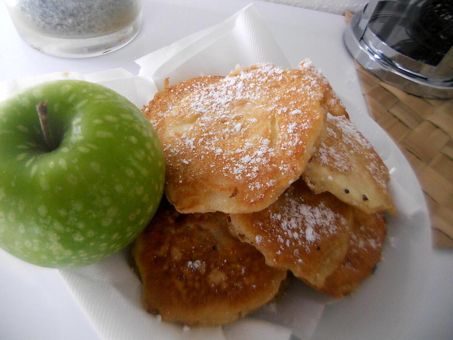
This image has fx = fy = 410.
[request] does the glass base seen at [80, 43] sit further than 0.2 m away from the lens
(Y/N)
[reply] Y
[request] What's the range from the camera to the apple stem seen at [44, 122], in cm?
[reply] approx. 15.5 cm
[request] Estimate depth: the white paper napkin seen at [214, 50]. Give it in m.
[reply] approx. 0.266 m
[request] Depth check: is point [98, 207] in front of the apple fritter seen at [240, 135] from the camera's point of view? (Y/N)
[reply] Y
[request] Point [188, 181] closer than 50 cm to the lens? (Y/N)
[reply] Y
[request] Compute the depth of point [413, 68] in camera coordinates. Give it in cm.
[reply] approx. 33.6 cm
